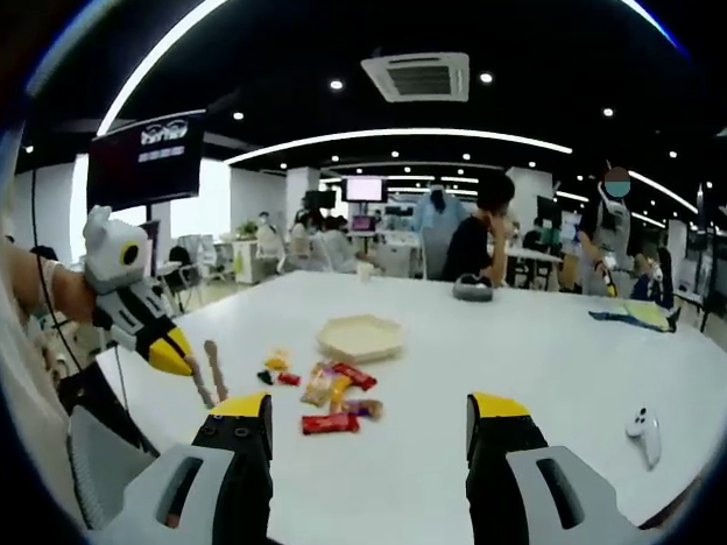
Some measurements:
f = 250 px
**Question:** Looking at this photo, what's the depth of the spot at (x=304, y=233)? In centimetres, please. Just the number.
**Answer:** 274.9

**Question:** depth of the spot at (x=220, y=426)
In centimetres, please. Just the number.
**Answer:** 6.8

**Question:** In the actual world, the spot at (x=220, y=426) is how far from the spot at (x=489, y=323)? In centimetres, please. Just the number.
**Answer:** 76.7

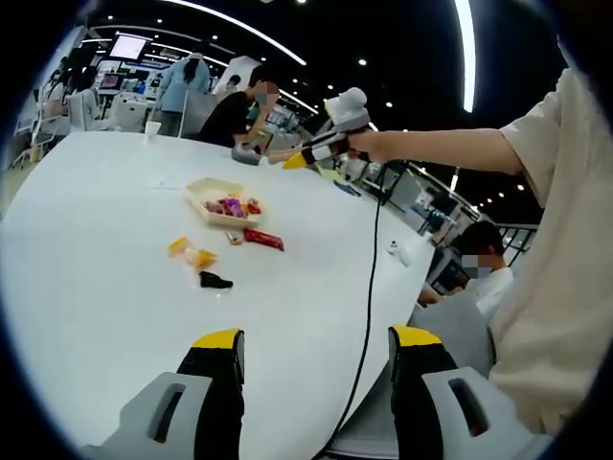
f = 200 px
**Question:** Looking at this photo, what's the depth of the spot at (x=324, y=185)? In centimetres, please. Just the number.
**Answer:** 131.1

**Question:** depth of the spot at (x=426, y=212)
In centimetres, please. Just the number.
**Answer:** 425.3

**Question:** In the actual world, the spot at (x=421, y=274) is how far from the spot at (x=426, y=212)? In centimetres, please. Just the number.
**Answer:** 418.9

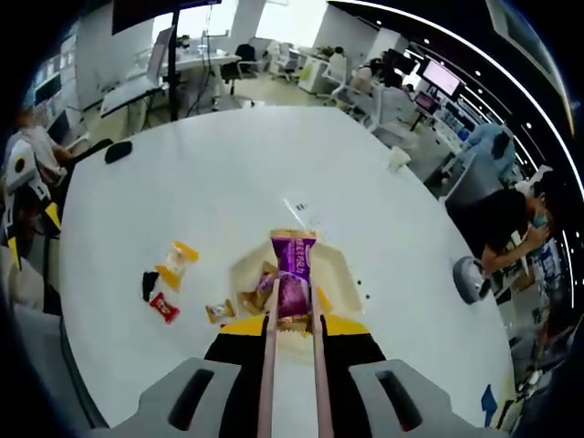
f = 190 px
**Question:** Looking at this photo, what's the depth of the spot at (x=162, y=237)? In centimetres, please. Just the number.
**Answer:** 29.1

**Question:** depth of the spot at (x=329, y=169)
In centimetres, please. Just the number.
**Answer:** 51.9

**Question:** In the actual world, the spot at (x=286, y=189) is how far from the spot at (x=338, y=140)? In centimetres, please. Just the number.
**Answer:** 35.7

